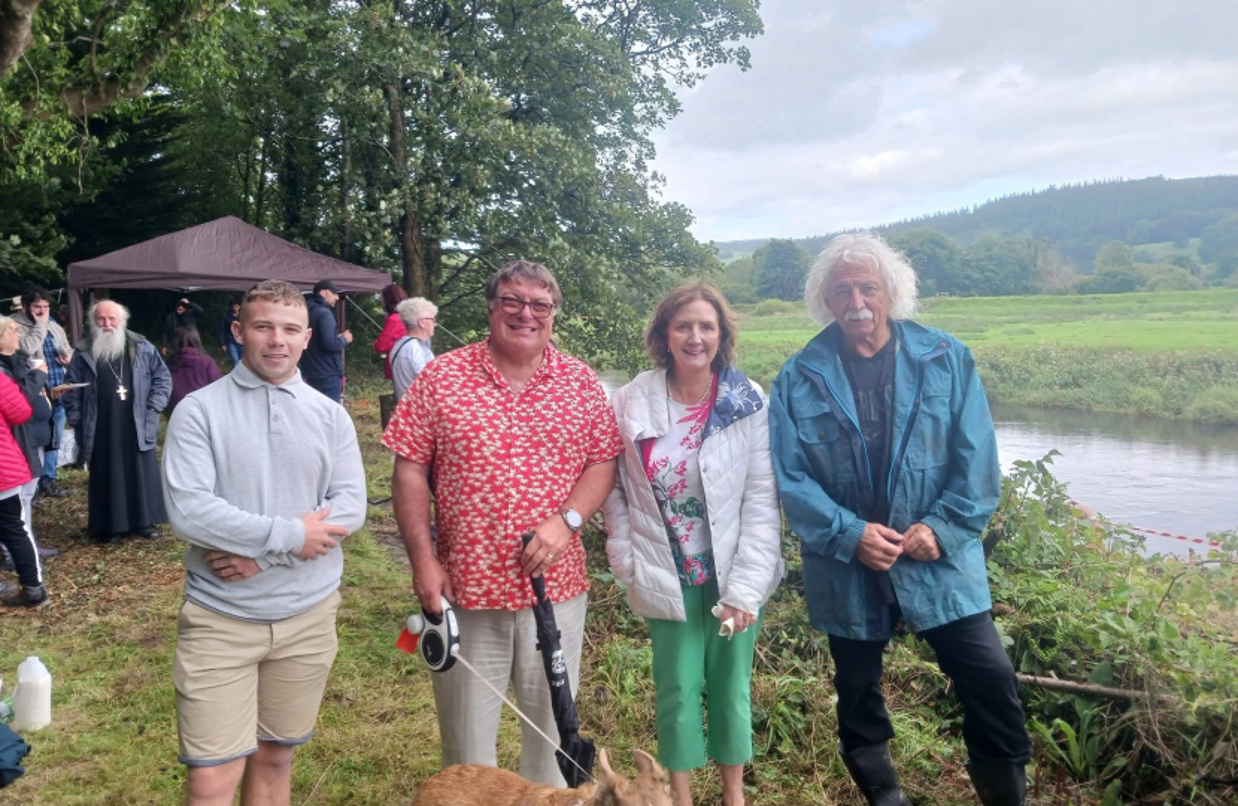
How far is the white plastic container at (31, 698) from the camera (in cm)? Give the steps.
Opposite edges: (32, 656), (31, 731)
Real size ≈ 35.4 cm
Apparent size = √((32 - 31)² + (731 - 656)²) = 75 px
Focal length ≈ 790 px
Depth = focal length · real size / apparent size = 790 · 35.4 / 75 = 372.9 cm
